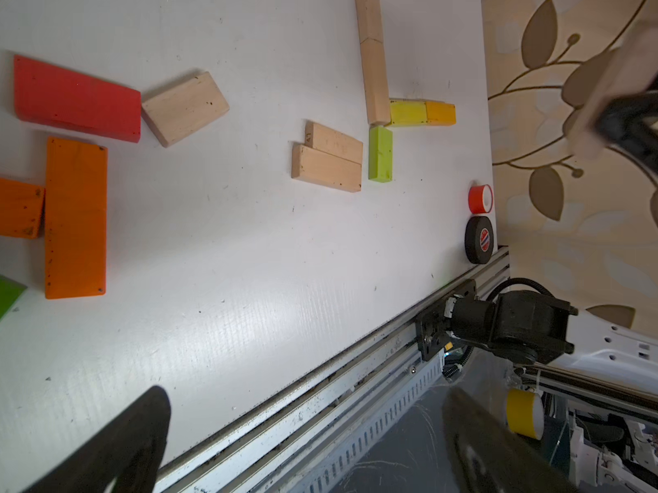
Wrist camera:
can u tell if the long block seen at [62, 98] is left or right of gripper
left
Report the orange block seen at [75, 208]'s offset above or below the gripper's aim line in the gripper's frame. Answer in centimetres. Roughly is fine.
up by 3 cm
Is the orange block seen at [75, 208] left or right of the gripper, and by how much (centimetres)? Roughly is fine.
left by 14 cm
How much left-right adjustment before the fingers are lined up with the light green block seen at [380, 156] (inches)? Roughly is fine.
right by 4 in
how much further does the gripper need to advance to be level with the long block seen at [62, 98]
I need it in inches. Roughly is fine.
5 in
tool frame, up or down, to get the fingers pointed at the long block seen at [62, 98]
up
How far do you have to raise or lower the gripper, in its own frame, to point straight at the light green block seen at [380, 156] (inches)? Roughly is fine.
up by 1 in
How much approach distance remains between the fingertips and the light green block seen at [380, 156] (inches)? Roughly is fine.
11 in
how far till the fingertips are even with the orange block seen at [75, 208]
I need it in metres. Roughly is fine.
0.09 m
